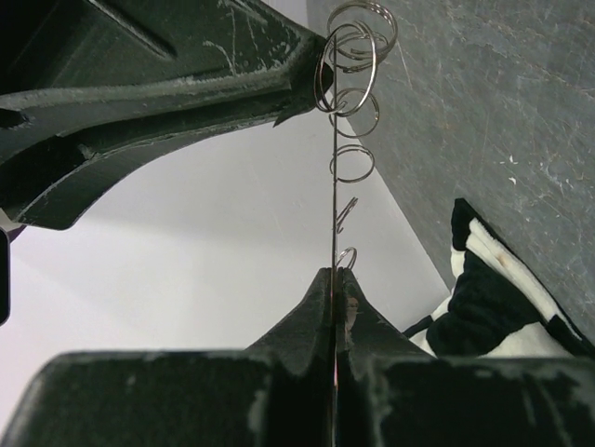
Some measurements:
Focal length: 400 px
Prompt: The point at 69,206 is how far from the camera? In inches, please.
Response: 6.1

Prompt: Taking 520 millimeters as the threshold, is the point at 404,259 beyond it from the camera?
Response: Yes.

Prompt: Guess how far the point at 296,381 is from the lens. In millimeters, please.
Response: 41

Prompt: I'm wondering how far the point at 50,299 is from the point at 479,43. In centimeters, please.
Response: 88.0

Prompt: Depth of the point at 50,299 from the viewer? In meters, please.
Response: 0.850

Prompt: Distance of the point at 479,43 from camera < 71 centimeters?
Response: Yes.

